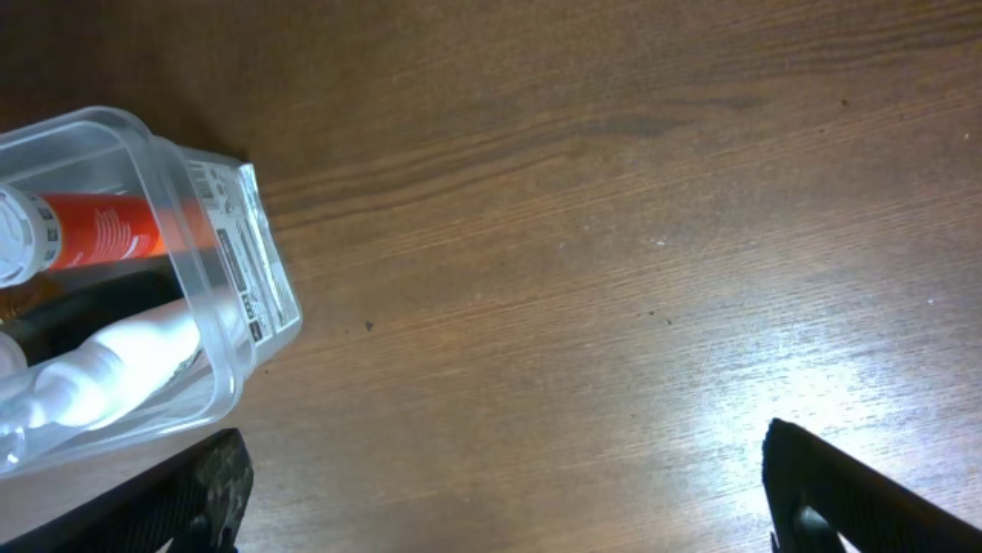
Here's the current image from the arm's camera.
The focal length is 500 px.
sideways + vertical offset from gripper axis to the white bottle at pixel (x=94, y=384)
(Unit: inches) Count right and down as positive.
[-6.0, 1.8]
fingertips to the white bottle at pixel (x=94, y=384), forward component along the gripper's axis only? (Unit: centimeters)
8.3
